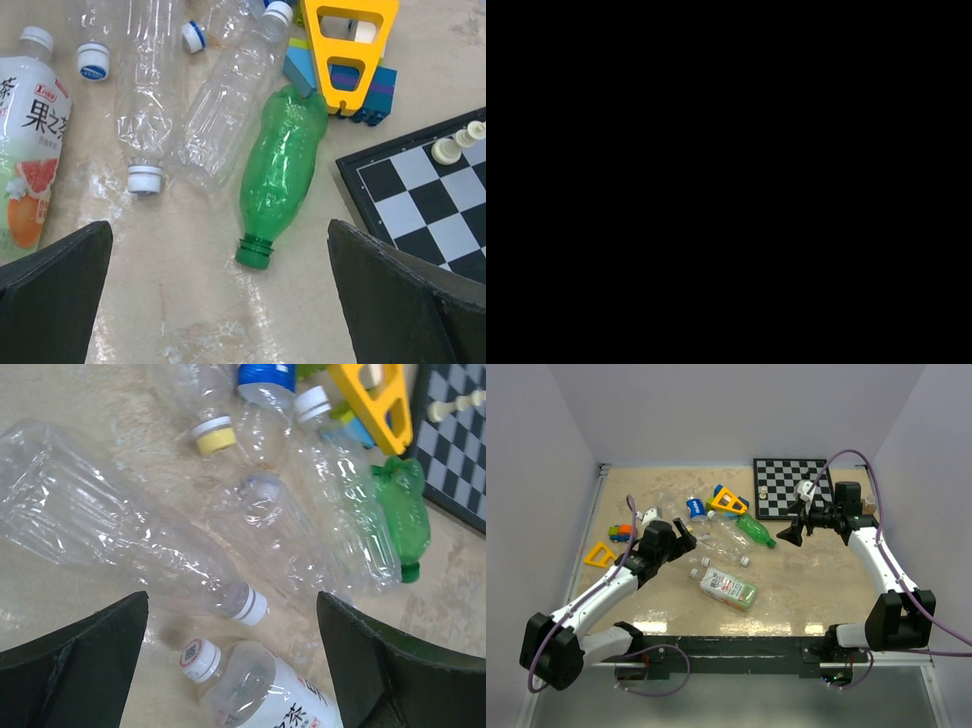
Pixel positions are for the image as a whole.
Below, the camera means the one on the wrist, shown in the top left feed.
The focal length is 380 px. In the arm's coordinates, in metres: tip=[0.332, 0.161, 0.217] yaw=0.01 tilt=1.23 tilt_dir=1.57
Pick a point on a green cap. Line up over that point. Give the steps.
Green cap: pixel (254, 254)
Spot straight below the gripper: (213, 282)
Gap right in the image ≈ 0.034 m
Gap up in the image ≈ 0.021 m
Image right, in the arm's axes = (cos(yaw), sin(yaw)) = (cos(0.01), sin(0.01)) = (1.000, 0.010)
Image up, in the arm's axes = (-sin(yaw), cos(yaw)) = (-0.010, 1.000)
Move = gap right * image right + gap up * image up = 0.034 * (1.000, 0.010) + 0.021 * (-0.010, 1.000) = (0.034, 0.021) m
New position = tip + move = (0.332, 0.161) + (0.034, 0.021) = (0.366, 0.182) m
Distance to move = sqrt(0.034^2 + 0.021^2) = 0.040 m
Lined up before the move (within 0.02 m)? 0.040 >= 0.02, so no
